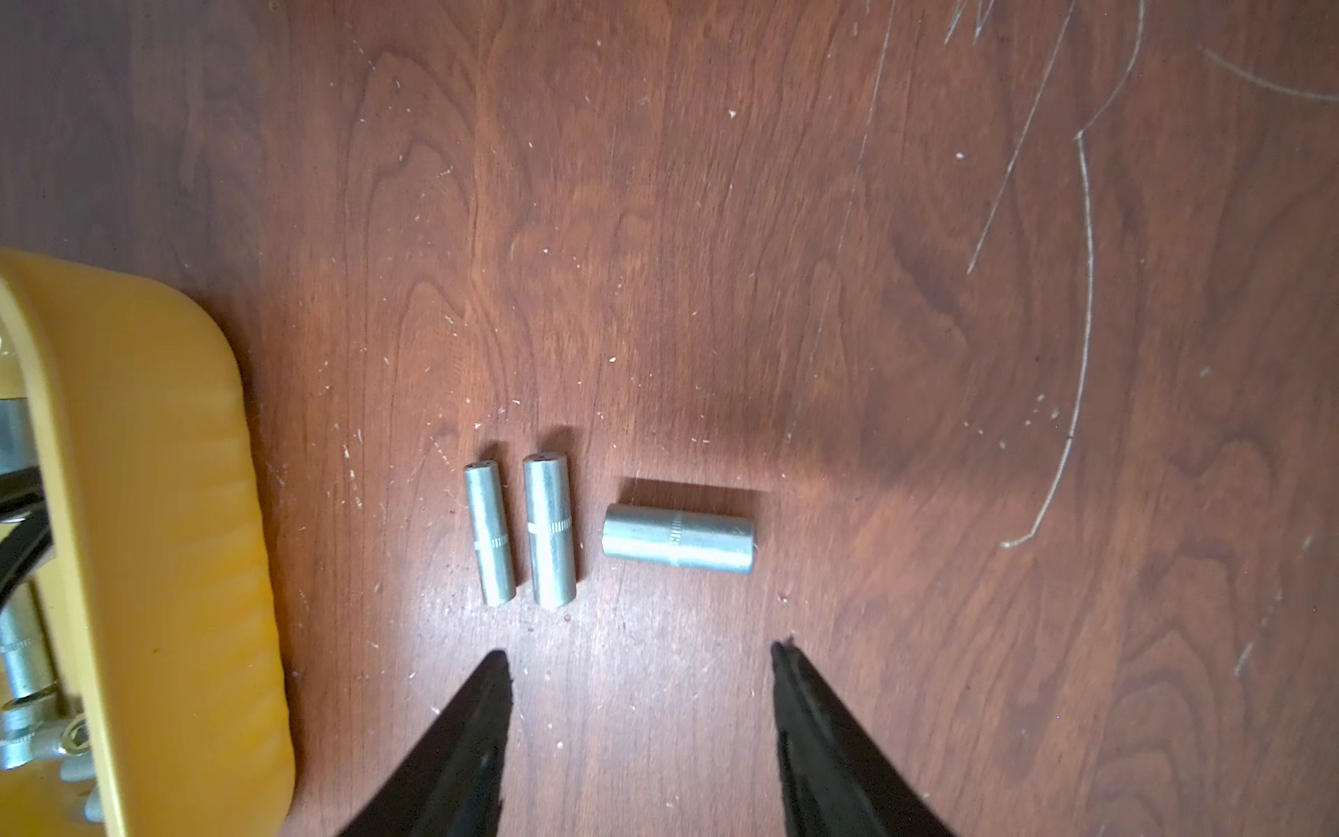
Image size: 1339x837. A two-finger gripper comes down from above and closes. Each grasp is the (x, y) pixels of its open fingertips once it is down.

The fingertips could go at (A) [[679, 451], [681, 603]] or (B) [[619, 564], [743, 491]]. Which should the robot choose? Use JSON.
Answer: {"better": "A", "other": "slips"}

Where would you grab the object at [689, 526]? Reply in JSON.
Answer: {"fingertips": [[679, 587], [683, 470]]}

